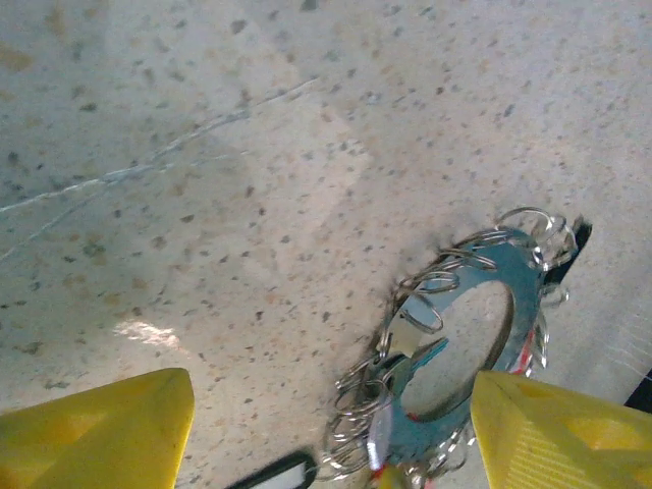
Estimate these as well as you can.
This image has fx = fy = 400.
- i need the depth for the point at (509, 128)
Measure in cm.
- It's about 15.7 cm away.
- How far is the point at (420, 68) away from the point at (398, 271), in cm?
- ~7.3 cm
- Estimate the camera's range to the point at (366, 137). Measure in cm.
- Estimated at 11.9 cm.
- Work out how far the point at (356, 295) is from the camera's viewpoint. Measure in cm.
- That's 14.8 cm.
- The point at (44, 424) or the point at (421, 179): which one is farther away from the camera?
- Probably the point at (421, 179).
